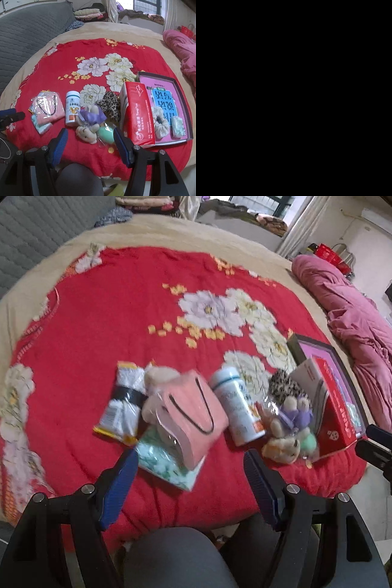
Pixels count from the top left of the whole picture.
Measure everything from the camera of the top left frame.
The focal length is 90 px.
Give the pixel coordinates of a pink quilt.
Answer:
[194, 63]

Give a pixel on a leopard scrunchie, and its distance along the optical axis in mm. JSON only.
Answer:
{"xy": [110, 105], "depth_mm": 250}

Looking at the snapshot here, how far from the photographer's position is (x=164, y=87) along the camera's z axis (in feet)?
1.15

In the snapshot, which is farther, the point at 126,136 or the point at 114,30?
the point at 114,30

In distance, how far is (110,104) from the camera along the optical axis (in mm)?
251

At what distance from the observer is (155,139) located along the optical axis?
0.23 m

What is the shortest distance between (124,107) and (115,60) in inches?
12.68

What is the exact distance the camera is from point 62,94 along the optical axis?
34.3cm

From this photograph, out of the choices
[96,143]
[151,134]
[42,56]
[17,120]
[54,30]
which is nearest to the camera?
[17,120]

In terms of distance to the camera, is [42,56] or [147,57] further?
[42,56]

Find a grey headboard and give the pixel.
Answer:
[9, 37]

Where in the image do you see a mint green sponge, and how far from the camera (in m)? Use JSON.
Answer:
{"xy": [105, 133], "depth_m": 0.221}

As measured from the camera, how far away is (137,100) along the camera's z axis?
220 millimetres

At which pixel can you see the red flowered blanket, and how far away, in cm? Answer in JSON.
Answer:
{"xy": [65, 63], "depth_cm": 47.3}

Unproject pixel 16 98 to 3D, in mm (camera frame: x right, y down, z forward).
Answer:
(-407, -7, 328)

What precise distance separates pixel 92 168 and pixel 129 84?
255 mm

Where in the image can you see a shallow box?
(181, 96)

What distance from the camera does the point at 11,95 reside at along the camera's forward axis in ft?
1.19

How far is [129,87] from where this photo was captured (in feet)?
0.80

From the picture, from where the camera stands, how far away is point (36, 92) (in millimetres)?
353

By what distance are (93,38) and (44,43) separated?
1.780 feet

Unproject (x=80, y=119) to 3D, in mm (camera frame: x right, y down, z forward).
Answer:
(-44, 56, 226)

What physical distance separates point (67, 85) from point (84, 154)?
0.27 meters
